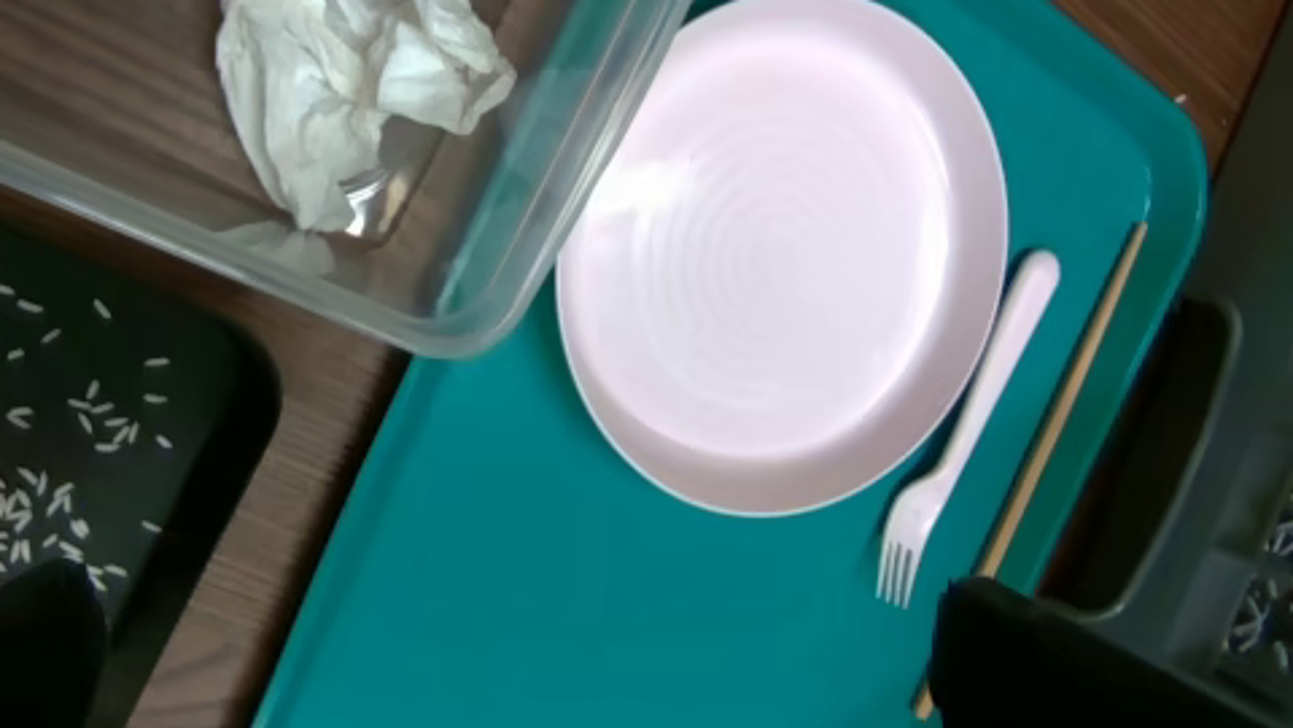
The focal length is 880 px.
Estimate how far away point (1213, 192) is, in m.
0.41
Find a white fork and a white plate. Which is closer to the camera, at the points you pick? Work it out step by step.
White fork: at (922, 502), depth ≈ 36.3 cm
White plate: at (782, 260), depth ≈ 32.8 cm
Compare the depths: 32.8 < 36.3
Closer: white plate
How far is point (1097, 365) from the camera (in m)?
0.39
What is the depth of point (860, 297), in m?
0.34
